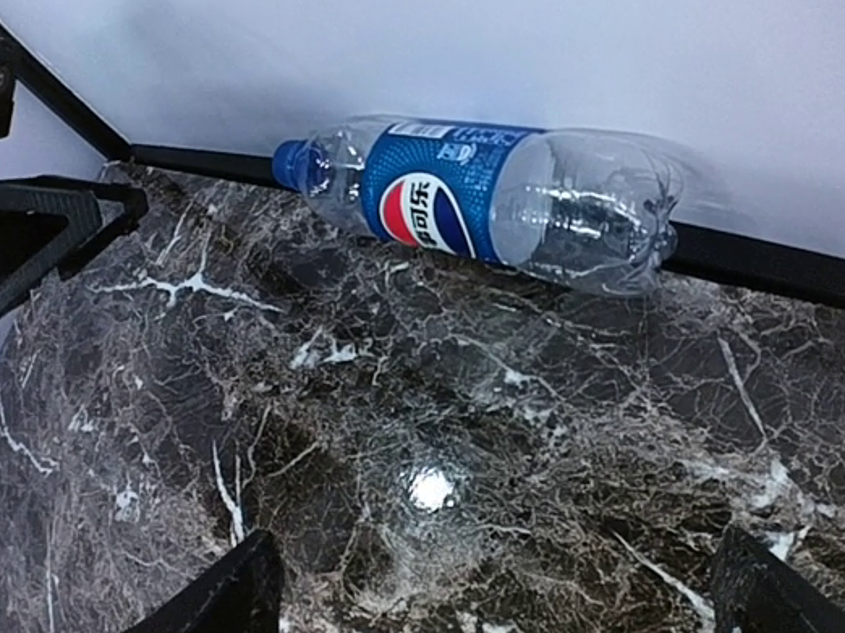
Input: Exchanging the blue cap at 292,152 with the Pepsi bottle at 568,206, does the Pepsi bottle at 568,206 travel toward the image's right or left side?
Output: Left
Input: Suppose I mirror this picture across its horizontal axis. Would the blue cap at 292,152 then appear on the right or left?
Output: Left
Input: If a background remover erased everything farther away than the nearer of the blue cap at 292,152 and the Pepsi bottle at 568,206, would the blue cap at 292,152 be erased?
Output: Yes
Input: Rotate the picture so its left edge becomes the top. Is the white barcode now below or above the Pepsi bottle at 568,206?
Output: Above
